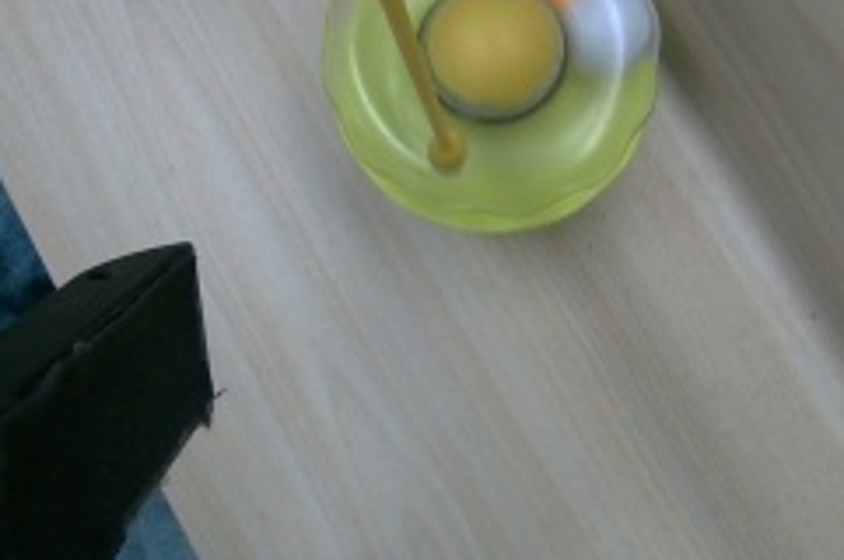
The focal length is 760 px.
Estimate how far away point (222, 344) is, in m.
0.237
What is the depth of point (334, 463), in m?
0.233
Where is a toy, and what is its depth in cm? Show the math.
Position in the image: (492, 64)
Edges: (431, 71), (563, 24)
Size in the image = sqrt((563 - 431)**2 + (71 - 24)**2) = 140 px
Real size ~ 3.4 cm
Distance from the camera = focal length * real size / size in the image = 760 * 3.4 / 140 = 18.5 cm
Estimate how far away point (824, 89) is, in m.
0.237
